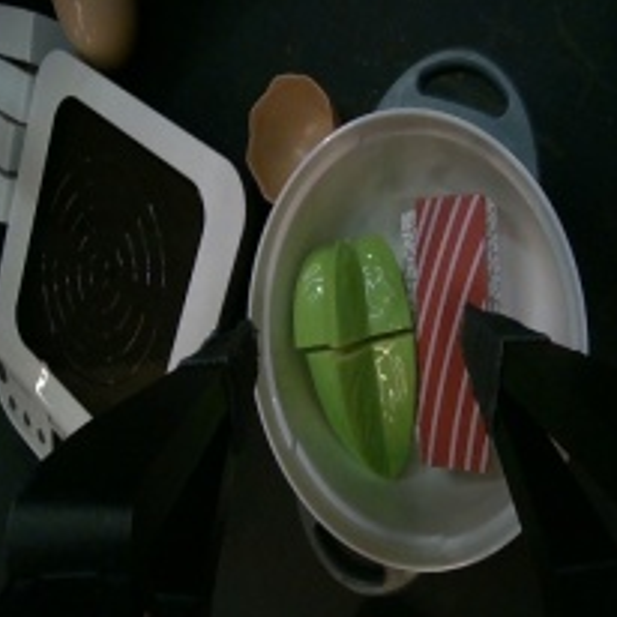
the spot at [597, 103] camera distance:
16.0 cm.
measured depth of the spot at [327, 591]:
23.7 cm.
range offset the spot at [217, 172] behind the spot at [489, 615]:
3.3 cm.
